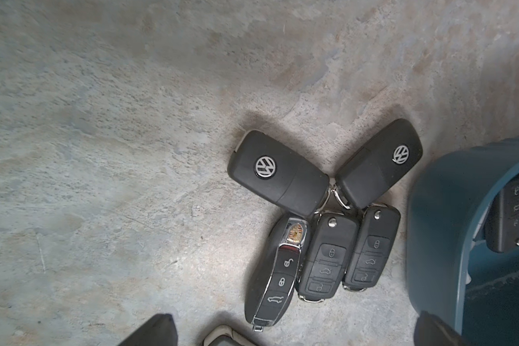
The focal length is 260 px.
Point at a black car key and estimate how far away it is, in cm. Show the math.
Position in the image: (268, 168)
Edge pixels: (236, 149), (322, 200)
Apparent span = √((322 - 236)² + (200 - 149)²) = 100 px
True span ≈ 6.2 cm
Distance = focal length · true span / apparent span = 260 · 6.2 / 100 = 16.1 cm
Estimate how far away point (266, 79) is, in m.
0.156
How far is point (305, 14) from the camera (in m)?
0.152
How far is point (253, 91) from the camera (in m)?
0.155
